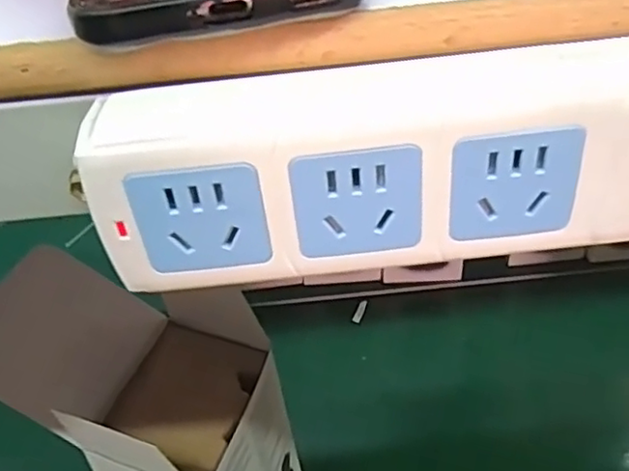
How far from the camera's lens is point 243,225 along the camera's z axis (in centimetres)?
17.3

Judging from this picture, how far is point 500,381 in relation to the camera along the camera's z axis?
3.258 feet

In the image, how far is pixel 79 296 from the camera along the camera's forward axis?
25.02 inches

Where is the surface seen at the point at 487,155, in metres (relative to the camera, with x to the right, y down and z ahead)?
(0.044, -0.020, 0.162)

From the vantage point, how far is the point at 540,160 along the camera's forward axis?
6.47 inches

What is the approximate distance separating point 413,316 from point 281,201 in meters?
0.839

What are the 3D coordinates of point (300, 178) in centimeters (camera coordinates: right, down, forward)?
(-0.4, -1.5, 16.3)

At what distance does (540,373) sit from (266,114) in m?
0.948

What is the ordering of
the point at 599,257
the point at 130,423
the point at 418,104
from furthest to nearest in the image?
1. the point at 599,257
2. the point at 130,423
3. the point at 418,104

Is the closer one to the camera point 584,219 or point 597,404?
point 584,219

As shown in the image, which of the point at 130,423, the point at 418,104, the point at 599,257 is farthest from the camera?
the point at 599,257

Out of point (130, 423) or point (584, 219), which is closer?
point (584, 219)

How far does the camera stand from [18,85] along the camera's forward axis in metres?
0.175

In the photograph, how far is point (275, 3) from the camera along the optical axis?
0.160 m

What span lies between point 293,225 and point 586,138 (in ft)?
0.256

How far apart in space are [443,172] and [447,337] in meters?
0.859

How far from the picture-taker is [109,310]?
25.79 inches

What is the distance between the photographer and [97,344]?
651 millimetres

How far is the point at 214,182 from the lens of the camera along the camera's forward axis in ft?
0.537

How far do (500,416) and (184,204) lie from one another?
919 mm

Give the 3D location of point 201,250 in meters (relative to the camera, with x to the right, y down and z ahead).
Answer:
(-0.031, 0.004, 0.178)

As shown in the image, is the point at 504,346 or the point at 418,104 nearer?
the point at 418,104
